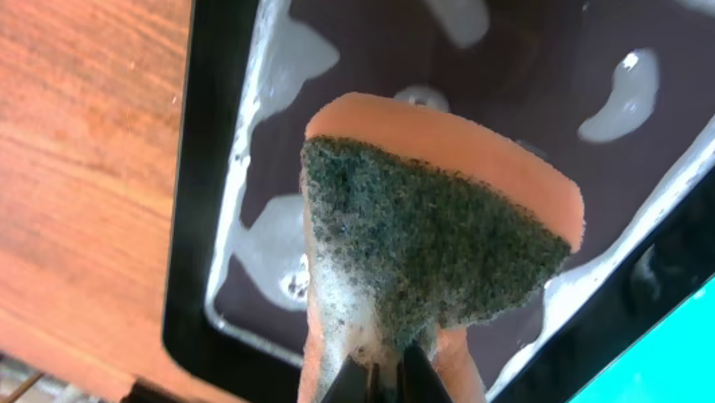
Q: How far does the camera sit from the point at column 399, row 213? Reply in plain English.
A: The camera is 86 mm from the point at column 399, row 213.
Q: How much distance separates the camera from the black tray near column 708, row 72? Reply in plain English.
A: It's about 133 mm away.
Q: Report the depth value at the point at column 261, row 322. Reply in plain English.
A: It's roughly 267 mm from the lens.
